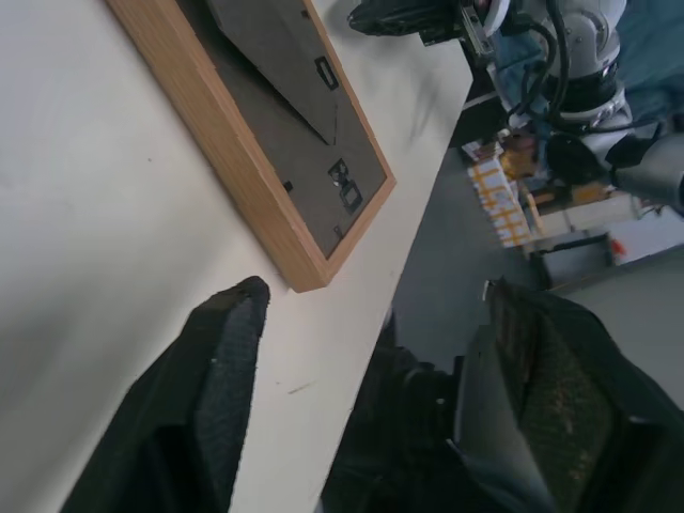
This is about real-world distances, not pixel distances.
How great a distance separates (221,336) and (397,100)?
348 mm

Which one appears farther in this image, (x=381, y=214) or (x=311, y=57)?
(x=381, y=214)

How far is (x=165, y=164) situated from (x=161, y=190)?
0.039 feet

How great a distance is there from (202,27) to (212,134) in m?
0.041

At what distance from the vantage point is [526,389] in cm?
8.4

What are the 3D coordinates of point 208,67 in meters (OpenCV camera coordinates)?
(-0.053, -0.077, 0.168)

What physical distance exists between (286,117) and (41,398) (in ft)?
0.491

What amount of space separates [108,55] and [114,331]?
0.105 meters

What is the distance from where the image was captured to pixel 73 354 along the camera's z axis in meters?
0.129

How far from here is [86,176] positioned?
0.144 metres

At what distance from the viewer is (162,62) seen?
6.57 inches

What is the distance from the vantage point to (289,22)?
0.712 feet

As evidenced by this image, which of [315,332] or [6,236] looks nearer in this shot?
[6,236]

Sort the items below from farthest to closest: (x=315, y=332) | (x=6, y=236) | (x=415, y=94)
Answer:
(x=415, y=94) > (x=315, y=332) > (x=6, y=236)

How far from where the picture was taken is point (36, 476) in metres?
0.118

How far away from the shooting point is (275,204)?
0.607 feet

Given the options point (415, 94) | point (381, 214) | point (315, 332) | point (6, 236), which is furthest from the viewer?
point (415, 94)

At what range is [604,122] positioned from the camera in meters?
0.410

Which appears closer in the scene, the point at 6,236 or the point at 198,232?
the point at 6,236

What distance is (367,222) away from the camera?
0.797 ft

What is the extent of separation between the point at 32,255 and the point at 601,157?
19.04 inches

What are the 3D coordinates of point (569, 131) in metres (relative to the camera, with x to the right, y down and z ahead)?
(0.234, -0.131, 0.429)

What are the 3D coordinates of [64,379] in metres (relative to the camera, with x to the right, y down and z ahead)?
(-0.084, 0.037, 0.126)
